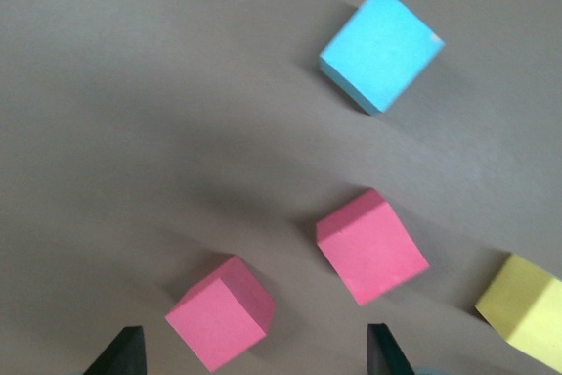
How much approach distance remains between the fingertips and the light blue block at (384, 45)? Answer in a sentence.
The light blue block at (384, 45) is 10.9 cm ahead.

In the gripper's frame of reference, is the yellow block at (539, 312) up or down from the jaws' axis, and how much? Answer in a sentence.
The gripper's vertical error to the yellow block at (539, 312), expressed in its own frame, is 4.0 cm down.

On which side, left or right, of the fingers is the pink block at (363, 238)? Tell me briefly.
Easy: right.

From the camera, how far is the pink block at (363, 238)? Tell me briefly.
About 27.5 cm.

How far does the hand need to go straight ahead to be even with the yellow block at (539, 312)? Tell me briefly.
Around 10.2 cm forward.

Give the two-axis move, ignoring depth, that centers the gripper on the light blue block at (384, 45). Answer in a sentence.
That's 8.2 cm right and 14.7 cm up.

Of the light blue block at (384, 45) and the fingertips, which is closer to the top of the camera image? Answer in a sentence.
The light blue block at (384, 45) is nearer the top of the camera image than the fingertips.

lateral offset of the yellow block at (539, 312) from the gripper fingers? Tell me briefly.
Around 19.8 cm right.

